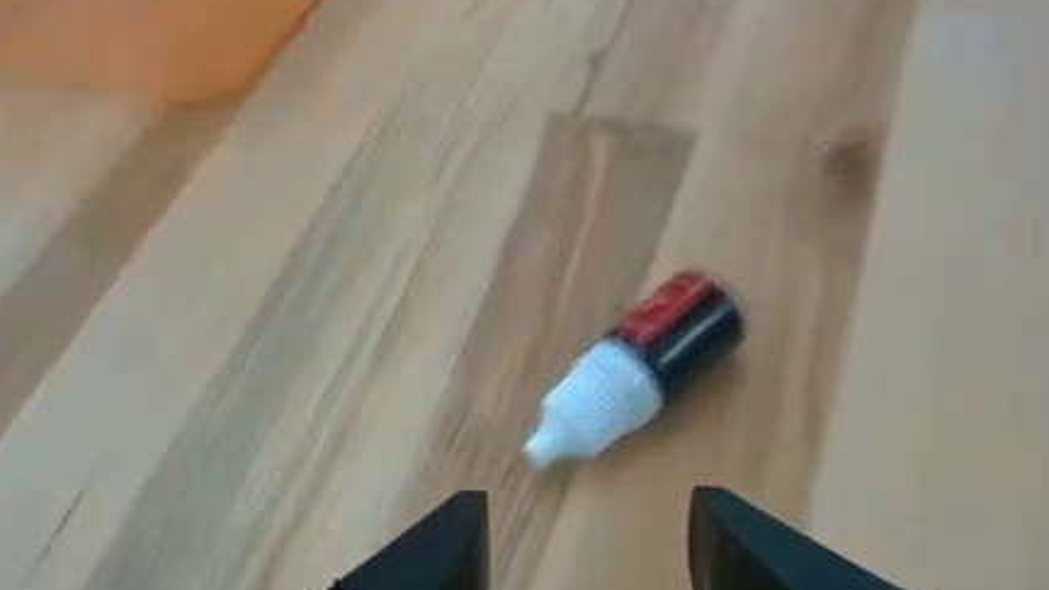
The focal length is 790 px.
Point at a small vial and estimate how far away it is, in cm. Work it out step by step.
Position in the image: (676, 336)
Edge pixels: (531, 458), (725, 293)
Apparent size = √((725 - 531)² + (458 - 293)²) = 255 px
Physical size ≈ 4.8 cm
Distance from the camera = focal length · physical size / apparent size = 790 · 4.8 / 255 = 14.9 cm
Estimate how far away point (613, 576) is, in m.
0.143
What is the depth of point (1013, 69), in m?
0.191
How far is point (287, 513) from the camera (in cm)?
15.9
